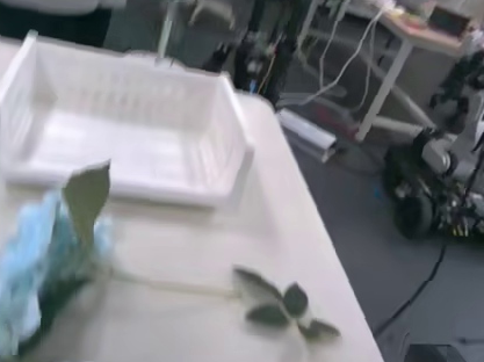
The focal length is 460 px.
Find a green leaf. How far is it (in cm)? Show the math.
Position in the image: (295, 301)
Edge pixels: (285, 291), (306, 311)
Apparent size = sqrt((306 - 285)^2 + (311 - 291)^2) = 29 px
True size ≈ 3.5 cm
Depth = focal length * true size / apparent size = 460 * 3.5 / 29 = 55.5 cm
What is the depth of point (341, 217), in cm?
210.1
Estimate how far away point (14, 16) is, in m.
1.094
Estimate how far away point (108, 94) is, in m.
0.844
